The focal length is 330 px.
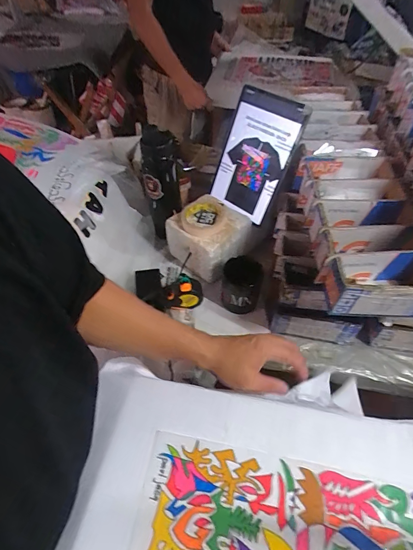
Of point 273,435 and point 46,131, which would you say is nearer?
point 273,435

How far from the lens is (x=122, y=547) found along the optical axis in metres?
0.357

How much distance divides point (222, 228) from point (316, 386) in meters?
0.355

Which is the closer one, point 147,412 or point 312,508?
point 312,508

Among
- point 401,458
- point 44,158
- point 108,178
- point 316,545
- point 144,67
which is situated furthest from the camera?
point 144,67

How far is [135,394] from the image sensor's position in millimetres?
465

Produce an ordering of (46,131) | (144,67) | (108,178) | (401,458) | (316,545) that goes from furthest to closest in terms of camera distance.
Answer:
(144,67)
(108,178)
(46,131)
(401,458)
(316,545)

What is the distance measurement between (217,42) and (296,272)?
1.470 metres

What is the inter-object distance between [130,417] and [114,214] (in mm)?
449

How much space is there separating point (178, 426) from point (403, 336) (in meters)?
0.441

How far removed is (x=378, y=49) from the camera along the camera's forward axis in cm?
159.1

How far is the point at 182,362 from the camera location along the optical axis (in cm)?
69.9

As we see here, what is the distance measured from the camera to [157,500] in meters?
0.384

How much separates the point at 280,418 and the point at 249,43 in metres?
2.256

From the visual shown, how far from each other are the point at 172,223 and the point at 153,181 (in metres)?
0.097

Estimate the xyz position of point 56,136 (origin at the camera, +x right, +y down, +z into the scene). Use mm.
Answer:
(-284, -261, 621)

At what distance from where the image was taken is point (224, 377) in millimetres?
454

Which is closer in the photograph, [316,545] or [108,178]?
[316,545]

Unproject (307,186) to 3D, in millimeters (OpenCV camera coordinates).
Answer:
(181, -159, 594)

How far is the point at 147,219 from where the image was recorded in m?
0.833

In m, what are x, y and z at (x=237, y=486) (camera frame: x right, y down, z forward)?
(0.037, 0.252, 0.393)

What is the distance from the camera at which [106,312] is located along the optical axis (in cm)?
43.4

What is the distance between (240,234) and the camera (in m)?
0.711
